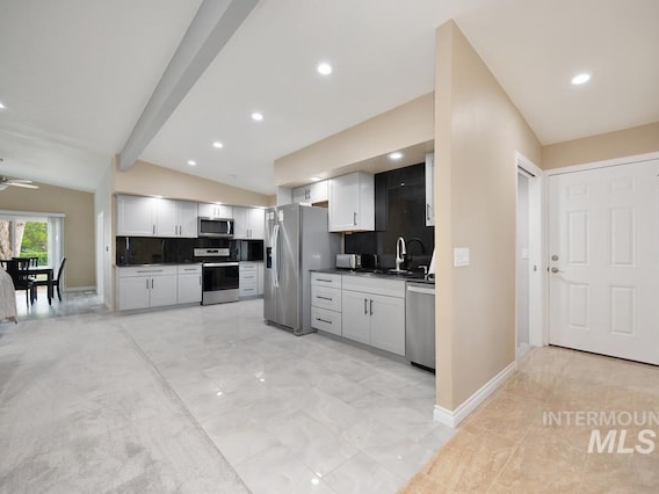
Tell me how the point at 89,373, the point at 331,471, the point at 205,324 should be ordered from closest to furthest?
the point at 331,471 < the point at 89,373 < the point at 205,324

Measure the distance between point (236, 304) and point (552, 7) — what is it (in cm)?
625

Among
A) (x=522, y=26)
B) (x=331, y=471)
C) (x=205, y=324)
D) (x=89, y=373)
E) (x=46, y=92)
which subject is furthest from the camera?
(x=205, y=324)

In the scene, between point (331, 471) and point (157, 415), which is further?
point (157, 415)

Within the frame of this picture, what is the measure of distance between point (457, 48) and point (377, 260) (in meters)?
2.64

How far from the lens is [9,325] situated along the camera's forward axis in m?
4.63

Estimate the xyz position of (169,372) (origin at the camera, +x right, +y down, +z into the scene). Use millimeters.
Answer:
(-1500, 1191, 2825)

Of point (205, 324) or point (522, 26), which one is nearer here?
point (522, 26)

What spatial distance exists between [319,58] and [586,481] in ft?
10.6

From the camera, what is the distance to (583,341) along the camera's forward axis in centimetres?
316

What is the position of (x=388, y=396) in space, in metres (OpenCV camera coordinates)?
(0.47, 1.18, 2.30)

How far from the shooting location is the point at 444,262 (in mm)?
1938

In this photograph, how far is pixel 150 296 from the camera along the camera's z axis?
5.54 metres

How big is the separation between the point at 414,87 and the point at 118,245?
5758mm

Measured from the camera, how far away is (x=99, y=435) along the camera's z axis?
188 cm

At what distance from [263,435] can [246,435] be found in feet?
0.35

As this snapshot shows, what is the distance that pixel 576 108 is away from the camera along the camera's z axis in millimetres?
2695

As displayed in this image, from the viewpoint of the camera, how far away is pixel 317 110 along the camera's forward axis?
3.27m

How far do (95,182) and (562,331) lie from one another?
9.68 metres

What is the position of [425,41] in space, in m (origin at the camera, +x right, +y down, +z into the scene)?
(0.71, -1.52, 2.14)

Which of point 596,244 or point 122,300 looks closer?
point 596,244

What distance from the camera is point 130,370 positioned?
9.50ft

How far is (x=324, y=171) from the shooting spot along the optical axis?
12.9ft
